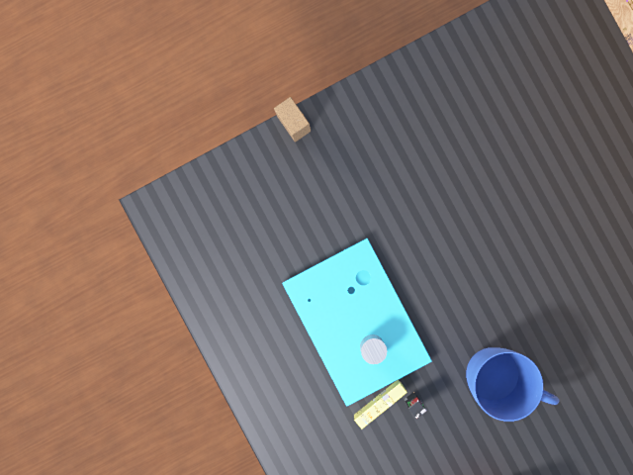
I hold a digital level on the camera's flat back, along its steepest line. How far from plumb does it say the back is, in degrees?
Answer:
Roughly 88°
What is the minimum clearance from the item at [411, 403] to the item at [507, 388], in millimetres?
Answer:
Roughly 65 mm
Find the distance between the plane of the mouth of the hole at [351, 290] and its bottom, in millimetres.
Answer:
Roughly 14 mm
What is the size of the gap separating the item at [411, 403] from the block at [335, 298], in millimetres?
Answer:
Roughly 30 mm
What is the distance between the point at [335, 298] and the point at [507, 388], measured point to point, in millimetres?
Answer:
Roughly 278 mm
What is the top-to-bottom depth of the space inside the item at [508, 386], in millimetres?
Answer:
Roughly 96 mm
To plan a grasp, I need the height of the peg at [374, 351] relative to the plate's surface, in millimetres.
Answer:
Roughly 49 mm
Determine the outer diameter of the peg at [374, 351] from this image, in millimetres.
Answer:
Roughly 35 mm
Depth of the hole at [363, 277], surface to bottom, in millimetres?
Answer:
Roughly 7 mm
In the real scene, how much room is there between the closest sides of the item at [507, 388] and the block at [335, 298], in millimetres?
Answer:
Roughly 51 mm
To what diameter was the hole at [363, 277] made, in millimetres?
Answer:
Roughly 22 mm
